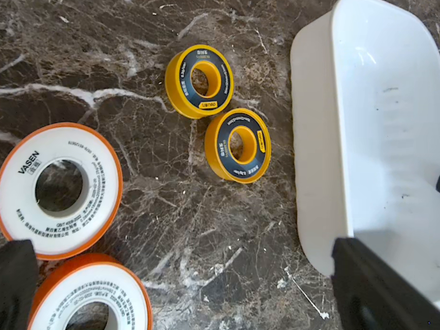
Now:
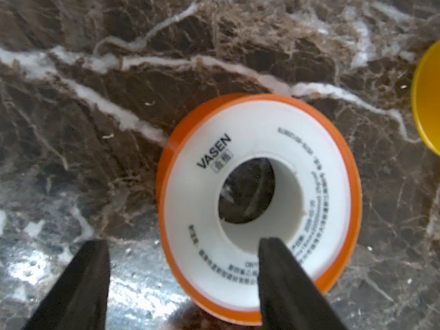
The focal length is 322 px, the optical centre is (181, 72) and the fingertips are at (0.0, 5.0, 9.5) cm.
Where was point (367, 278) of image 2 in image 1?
[158, 196]
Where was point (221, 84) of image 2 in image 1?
[47, 98]
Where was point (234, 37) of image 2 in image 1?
[51, 70]
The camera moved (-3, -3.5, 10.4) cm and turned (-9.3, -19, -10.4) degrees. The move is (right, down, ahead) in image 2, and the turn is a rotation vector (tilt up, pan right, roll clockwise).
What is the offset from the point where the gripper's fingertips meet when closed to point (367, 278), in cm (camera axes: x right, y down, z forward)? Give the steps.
In image 1: (158, 196)
Lens distortion: small
Corrected for the turn = (158, 196) rotated by (9.3, 19, 10.4) degrees = (248, 145)
Shift in y = 145 - 278 = -133 px
Pixels from centre = 145 - 72 = 73 px
Depth = (focal length * move down - pixels from centre * move ahead) / shift = (322 * (-3.5) - 73 * 10.4) / (-133) = (-1127 - 759.2) / (-133) = -1886.2 / (-133) = 14.2 cm
Right of the camera: about 8.2 cm
Down from the camera: about 8.6 cm
From the fingertips = (right, down, depth) - fingertips = (8.2, 8.6, 14.2) - (0.0, 5.0, 9.5) = (8.2, 3.6, 4.7) cm
Between the fingers? no
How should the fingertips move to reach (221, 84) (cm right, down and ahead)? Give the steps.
In image 1: (47, 98)
Lens distortion: small
Corrected for the turn = (47, 98) rotated by (9.3, 19, 10.4) degrees = (162, 32)
Shift in x = 162 - 221 = -59 px
Pixels from centre = 162 - 181 = -19 px
Depth = (focal length * move right - pixels from centre * move ahead) / shift = (322 * (-3) - (-19) * 10.4) / (-59) = (-966 - (-197.6)) / (-59) = -768.4 / (-59) = 13.0 cm
Right of the camera = (x - centre x) * depth / focal length = (221 - 181) * 13.0 / 322 = 1.6 cm
Down from the camera = (y - centre y) * depth / focal length = (84 - 72) * 13.0 / 322 = 0.5 cm
From the fingertips = (right, down, depth) - fingertips = (1.6, 0.5, 13.0) - (0.0, 5.0, 9.5) = (1.6, -4.5, 3.5) cm
Between the fingers? no
